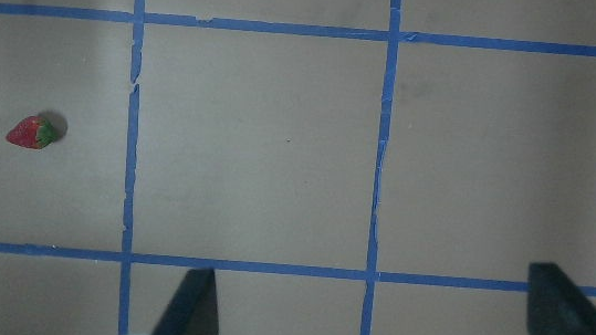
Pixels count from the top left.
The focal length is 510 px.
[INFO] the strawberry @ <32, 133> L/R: Left.
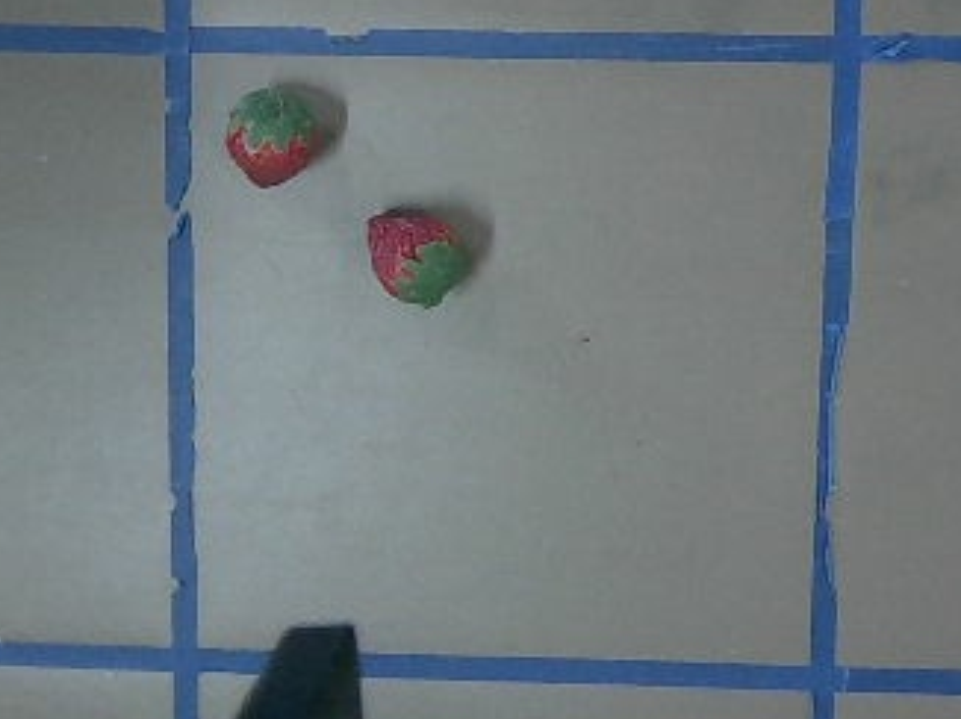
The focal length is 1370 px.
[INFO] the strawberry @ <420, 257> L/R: Left.
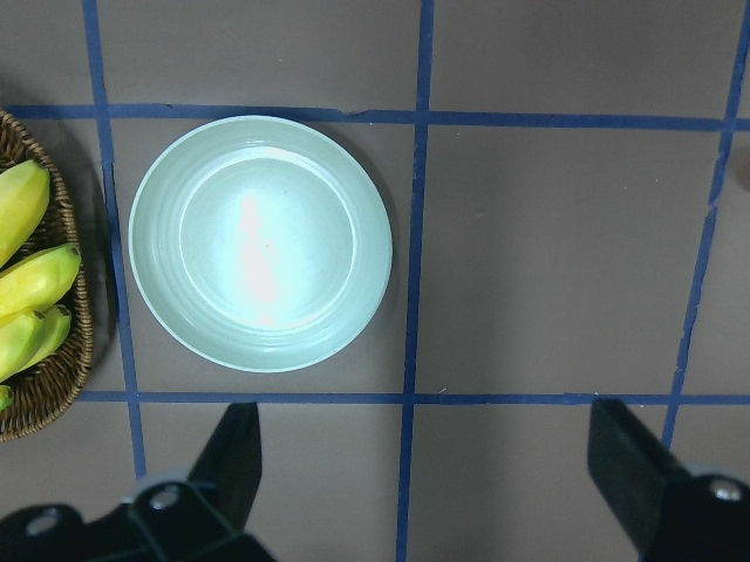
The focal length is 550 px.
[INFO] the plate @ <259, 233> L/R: Left.
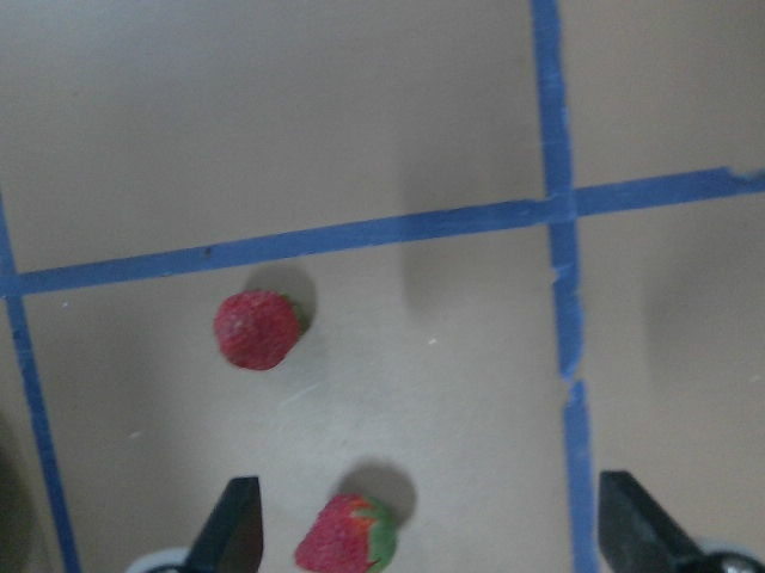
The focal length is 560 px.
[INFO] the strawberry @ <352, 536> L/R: Left.
